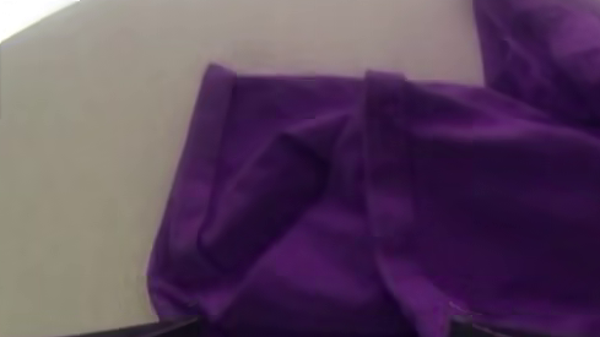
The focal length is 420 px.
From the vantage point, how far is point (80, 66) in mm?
314

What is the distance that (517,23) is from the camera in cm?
27.2

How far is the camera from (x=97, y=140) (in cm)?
27.9

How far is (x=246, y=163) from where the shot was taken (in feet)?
0.77

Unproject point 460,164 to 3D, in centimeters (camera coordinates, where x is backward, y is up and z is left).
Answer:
(-20.3, 0.3, -8.1)

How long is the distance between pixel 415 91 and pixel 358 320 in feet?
0.40

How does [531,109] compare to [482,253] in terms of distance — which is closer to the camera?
[482,253]

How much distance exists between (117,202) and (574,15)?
35.9 cm

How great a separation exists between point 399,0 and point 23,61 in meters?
0.34

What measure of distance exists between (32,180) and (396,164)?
0.848ft

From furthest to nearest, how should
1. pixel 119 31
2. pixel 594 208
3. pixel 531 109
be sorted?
1. pixel 119 31
2. pixel 531 109
3. pixel 594 208

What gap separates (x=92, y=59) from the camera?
315 millimetres

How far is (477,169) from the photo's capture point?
0.657 feet

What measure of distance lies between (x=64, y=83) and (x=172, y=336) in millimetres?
300

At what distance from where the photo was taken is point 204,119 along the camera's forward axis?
257 millimetres

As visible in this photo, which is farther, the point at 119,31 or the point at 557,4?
the point at 119,31

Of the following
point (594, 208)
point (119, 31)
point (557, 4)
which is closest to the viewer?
point (594, 208)

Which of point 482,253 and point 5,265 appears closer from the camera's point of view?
point 482,253

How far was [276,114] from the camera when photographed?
0.25 metres

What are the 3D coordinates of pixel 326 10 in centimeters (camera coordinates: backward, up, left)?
(-30.3, 12.0, -1.9)

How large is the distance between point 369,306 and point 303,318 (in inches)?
1.26

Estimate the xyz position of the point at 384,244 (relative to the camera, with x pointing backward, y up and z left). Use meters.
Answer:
(-0.199, -0.036, -0.041)

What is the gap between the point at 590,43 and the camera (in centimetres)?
24.3
